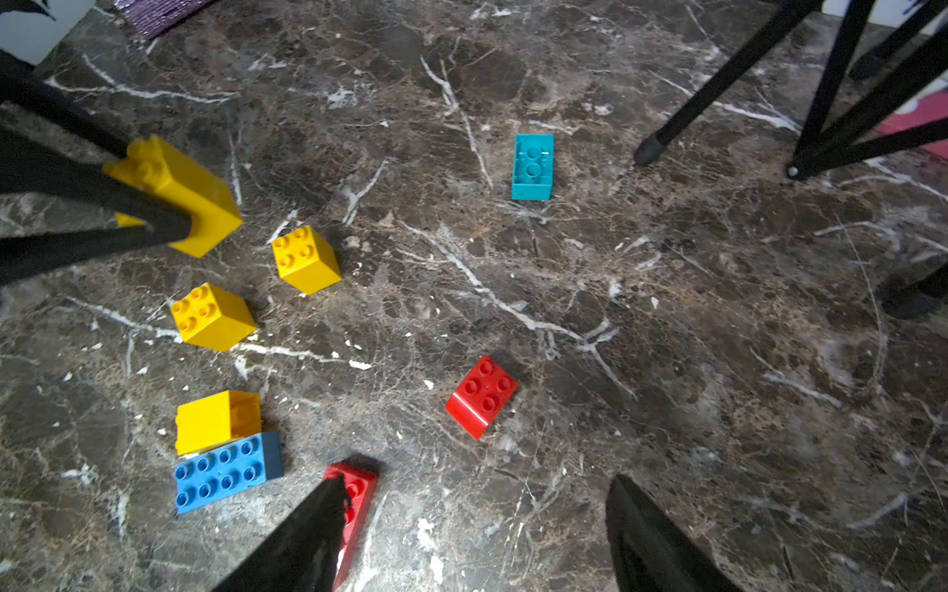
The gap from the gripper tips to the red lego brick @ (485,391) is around 13.6 cm.
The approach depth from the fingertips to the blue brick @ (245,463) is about 9.8 cm.
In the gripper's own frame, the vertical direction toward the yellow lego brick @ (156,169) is up.
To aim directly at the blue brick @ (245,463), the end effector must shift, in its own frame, down.
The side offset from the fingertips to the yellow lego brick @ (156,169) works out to 14.3 cm left.
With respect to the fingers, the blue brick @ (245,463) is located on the left.
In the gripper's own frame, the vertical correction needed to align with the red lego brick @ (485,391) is 6.6 cm down.
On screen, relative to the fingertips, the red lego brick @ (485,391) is higher.
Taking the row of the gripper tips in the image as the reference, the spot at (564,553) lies below it.
